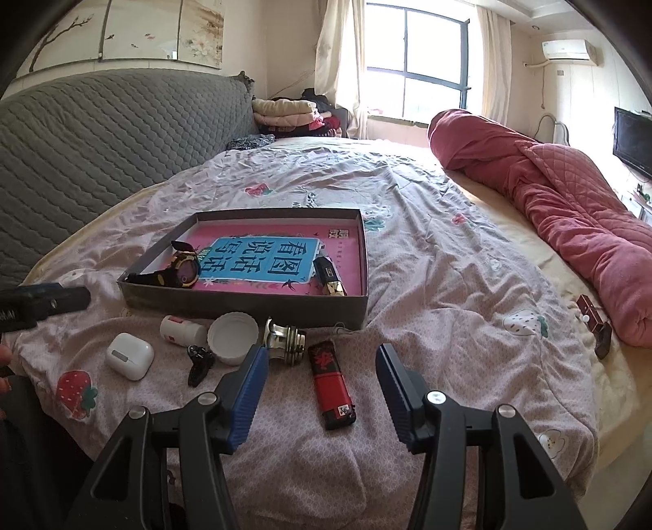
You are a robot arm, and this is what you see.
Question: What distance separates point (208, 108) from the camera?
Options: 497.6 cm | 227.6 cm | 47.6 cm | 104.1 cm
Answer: 104.1 cm

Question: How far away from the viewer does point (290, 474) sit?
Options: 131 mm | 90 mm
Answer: 131 mm

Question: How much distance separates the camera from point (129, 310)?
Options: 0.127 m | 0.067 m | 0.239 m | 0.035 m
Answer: 0.239 m

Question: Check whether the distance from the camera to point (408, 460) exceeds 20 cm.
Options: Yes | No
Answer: No

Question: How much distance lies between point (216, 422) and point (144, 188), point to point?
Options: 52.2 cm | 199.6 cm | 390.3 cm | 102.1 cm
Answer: 102.1 cm

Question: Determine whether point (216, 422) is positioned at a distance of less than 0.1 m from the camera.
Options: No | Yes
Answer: Yes

